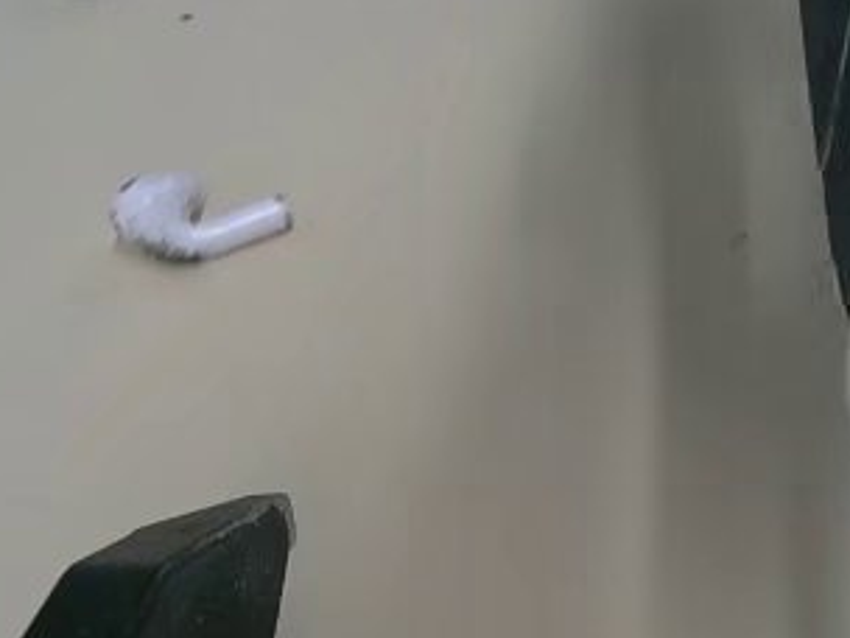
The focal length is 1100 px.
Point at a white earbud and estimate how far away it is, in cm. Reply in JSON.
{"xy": [155, 214], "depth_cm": 20.2}
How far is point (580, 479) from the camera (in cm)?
17.2
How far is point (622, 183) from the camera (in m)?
0.218
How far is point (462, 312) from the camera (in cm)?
19.5
